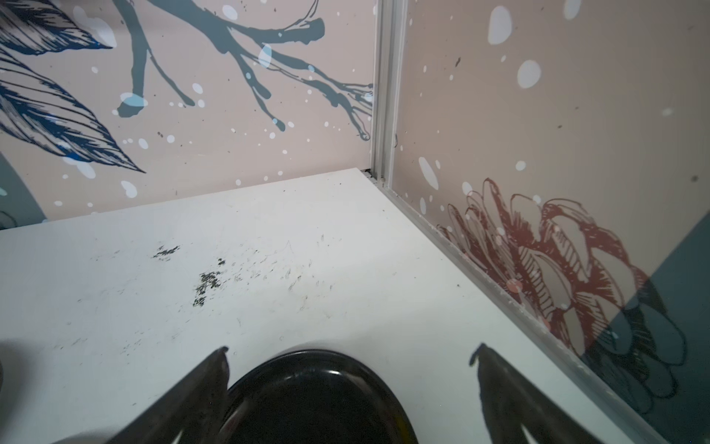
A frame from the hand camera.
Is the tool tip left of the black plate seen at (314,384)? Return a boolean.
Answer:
false
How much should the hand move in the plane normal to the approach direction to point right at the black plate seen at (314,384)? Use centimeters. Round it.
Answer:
left 3 centimeters and down 10 centimeters
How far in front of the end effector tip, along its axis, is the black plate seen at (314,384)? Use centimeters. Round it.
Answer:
6 centimeters
